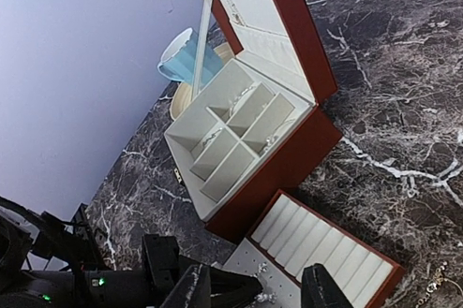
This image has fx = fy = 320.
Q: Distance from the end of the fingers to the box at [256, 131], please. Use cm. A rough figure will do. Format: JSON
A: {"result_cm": 31}
